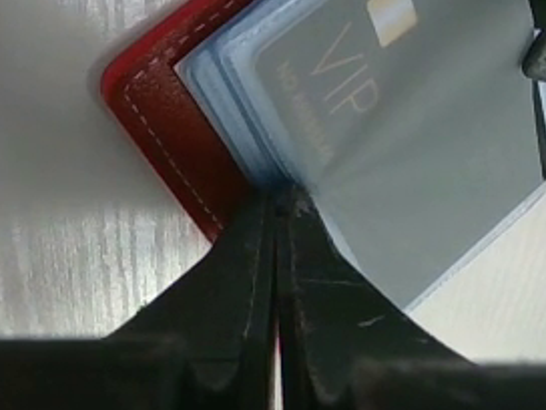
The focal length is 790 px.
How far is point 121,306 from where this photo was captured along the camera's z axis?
0.151 m

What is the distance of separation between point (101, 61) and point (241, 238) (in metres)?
0.034

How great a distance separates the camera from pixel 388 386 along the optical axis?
0.111ft

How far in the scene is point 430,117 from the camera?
0.492ft

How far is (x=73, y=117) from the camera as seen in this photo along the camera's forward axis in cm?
11.9

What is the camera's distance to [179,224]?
14.7cm

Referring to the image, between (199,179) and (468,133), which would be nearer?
(199,179)

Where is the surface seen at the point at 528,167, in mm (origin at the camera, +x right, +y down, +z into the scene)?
(58, -9, 179)

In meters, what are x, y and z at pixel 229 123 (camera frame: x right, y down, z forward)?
(-0.007, -0.014, 0.131)

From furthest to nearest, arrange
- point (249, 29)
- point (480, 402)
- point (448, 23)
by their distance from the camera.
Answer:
point (448, 23) > point (249, 29) > point (480, 402)

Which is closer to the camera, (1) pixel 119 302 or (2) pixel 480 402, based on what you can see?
(2) pixel 480 402

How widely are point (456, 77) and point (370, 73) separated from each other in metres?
0.022

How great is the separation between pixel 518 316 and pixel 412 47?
0.484 feet

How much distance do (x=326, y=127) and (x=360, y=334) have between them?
0.201ft

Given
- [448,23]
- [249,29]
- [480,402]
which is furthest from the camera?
[448,23]

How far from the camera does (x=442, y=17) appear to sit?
0.138m

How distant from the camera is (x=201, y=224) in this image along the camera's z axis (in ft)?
0.482

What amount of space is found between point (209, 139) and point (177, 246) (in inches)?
1.01

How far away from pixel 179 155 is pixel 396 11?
0.146 feet

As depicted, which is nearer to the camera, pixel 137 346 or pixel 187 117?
pixel 137 346

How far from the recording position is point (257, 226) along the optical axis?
12.1 cm

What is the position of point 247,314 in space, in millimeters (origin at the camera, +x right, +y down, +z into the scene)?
(-3, 12, 88)

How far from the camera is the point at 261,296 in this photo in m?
0.095
